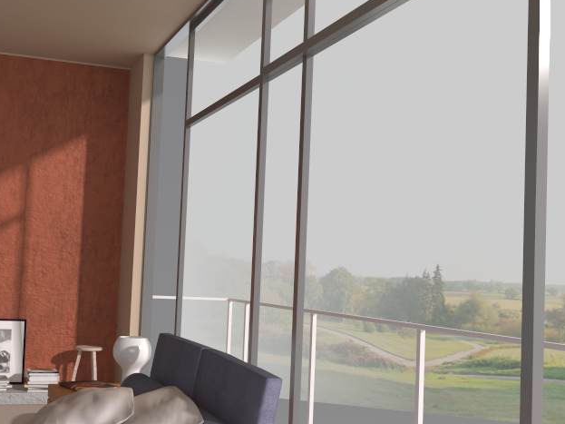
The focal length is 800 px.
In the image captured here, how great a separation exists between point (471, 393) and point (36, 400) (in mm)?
17627

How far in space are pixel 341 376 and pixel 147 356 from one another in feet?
62.9

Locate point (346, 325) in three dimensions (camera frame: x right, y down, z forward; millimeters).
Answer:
(1850, 3274, 23324)

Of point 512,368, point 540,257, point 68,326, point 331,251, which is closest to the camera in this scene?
point 540,257

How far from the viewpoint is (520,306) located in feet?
72.1

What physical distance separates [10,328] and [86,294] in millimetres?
717

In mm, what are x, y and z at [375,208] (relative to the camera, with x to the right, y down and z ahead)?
(2681, -102, 23378)

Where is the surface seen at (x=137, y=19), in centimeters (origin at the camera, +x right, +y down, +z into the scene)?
(-108, -143, 596)

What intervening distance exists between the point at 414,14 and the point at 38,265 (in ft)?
61.1

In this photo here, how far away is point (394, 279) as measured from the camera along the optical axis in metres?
23.1

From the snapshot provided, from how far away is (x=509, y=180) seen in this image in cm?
2235

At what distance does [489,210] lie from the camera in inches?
883

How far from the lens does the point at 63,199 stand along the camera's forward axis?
7.12 metres

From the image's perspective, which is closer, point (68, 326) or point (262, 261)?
point (68, 326)

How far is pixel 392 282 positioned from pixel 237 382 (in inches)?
796

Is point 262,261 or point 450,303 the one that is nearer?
point 450,303

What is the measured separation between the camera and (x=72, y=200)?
7.15 meters

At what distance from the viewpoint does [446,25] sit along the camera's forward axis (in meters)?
23.2

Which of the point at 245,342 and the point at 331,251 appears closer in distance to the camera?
the point at 245,342

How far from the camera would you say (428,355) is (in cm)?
2258

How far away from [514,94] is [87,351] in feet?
58.9

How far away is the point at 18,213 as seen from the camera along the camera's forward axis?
274 inches

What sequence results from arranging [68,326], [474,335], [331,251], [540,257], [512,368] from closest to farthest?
[540,257] → [474,335] → [68,326] → [512,368] → [331,251]
